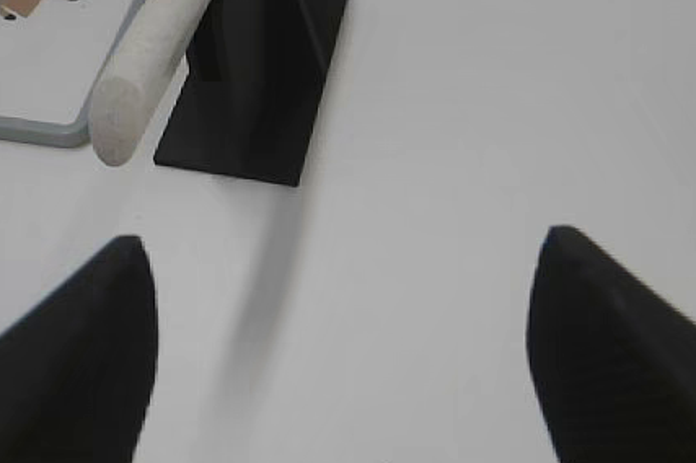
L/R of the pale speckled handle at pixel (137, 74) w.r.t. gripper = left
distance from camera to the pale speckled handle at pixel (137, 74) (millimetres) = 261
